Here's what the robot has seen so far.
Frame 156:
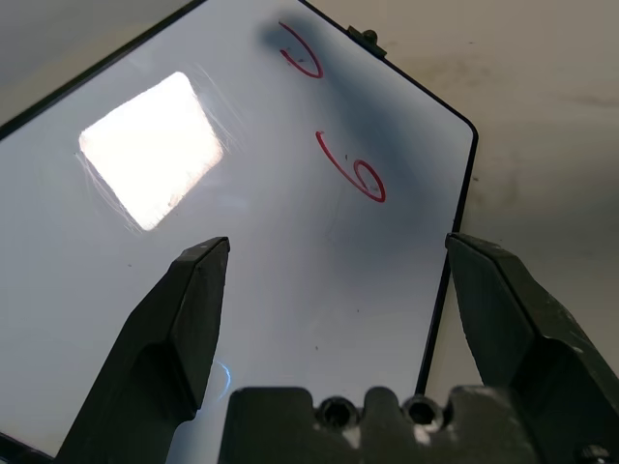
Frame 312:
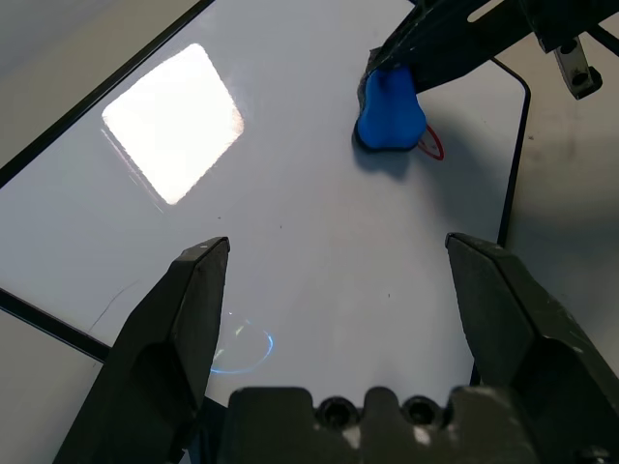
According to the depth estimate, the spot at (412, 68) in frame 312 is 214 mm from the camera.
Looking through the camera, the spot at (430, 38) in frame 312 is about 198 mm away.
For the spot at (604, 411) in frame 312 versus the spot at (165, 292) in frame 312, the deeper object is the spot at (165, 292) in frame 312.
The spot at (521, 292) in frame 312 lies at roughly 85 mm from the camera.
